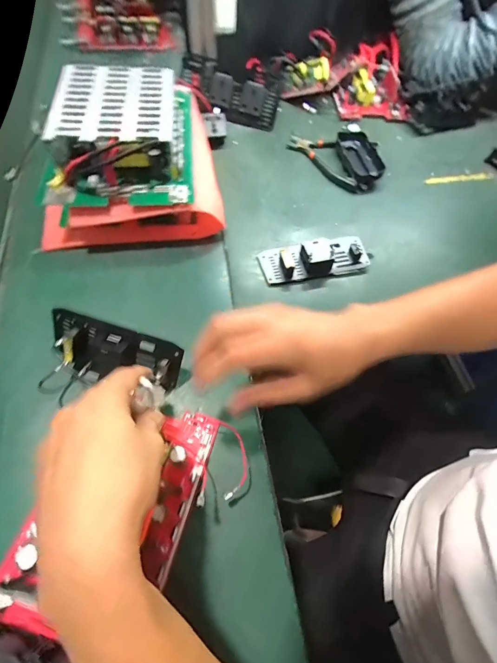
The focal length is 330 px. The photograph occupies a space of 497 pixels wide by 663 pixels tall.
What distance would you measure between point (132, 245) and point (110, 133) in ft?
0.43

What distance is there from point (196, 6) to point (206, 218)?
347mm

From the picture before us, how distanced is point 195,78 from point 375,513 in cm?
77.4

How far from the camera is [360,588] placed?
480 mm

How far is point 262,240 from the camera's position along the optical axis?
0.47 meters

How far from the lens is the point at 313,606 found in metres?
0.47

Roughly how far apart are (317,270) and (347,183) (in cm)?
19.0

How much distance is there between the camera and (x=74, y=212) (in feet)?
1.30

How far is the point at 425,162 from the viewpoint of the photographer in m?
0.56

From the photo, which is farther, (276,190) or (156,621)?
(276,190)

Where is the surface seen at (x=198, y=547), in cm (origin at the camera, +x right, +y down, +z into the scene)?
(-4.3, 18.5, 28.3)

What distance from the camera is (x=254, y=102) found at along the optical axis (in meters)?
0.56

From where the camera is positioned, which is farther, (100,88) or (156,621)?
(100,88)

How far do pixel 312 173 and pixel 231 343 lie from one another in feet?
1.32

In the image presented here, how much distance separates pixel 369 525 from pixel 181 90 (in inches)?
28.69

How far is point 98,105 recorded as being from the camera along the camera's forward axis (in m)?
0.40

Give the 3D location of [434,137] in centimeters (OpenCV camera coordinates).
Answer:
(33.4, -34.8, 59.4)

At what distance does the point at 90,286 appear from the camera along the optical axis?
15.81 inches

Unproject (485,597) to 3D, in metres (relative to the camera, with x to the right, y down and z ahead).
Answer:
(0.198, 0.223, 0.277)

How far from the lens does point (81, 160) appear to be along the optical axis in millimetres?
388

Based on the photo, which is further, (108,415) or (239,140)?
(239,140)

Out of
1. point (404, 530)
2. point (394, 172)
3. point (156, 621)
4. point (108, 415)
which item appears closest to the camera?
point (156, 621)

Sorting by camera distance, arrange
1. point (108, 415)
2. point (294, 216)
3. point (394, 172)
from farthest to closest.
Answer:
point (394, 172) → point (294, 216) → point (108, 415)
